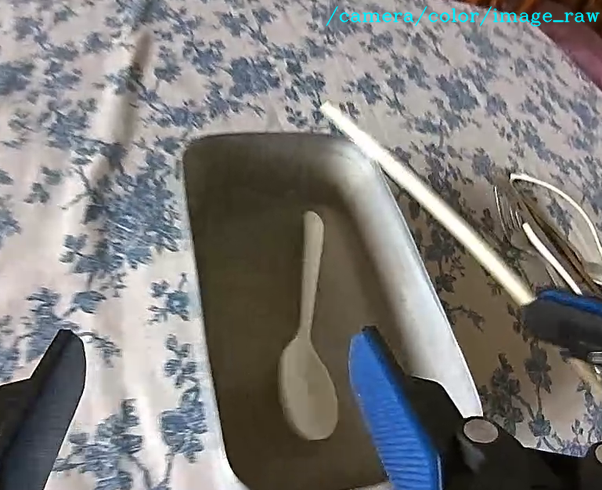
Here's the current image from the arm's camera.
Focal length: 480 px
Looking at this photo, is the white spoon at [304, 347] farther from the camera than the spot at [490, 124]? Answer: No
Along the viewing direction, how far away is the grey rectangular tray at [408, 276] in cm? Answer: About 26.4 cm
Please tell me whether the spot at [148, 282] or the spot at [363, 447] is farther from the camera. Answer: The spot at [148, 282]
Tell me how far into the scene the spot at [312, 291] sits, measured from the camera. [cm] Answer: About 28.4 cm
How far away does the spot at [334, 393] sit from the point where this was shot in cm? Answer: About 25.0 cm
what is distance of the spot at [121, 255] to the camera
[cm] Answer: About 27.6 cm
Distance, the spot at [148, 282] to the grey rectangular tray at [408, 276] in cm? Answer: About 14.9 cm
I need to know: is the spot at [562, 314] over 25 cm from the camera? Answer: No
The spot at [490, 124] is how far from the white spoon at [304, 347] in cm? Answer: About 34.1 cm
